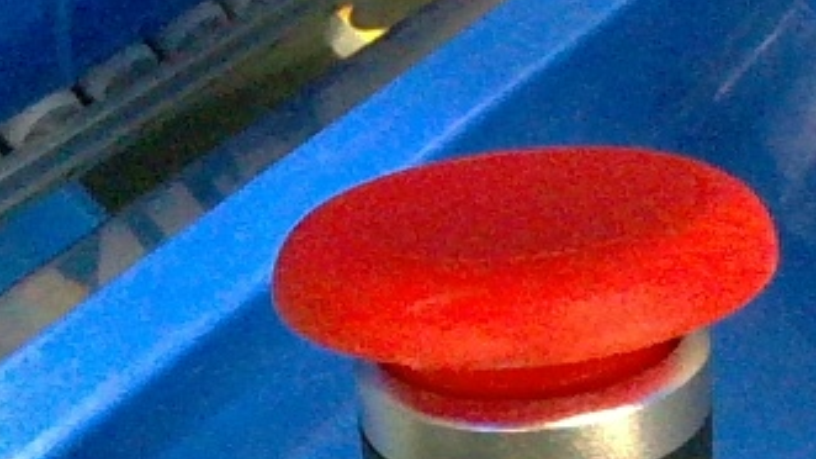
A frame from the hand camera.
i wonder if the red button is wider than 93 millimeters
A) Yes
B) No

B

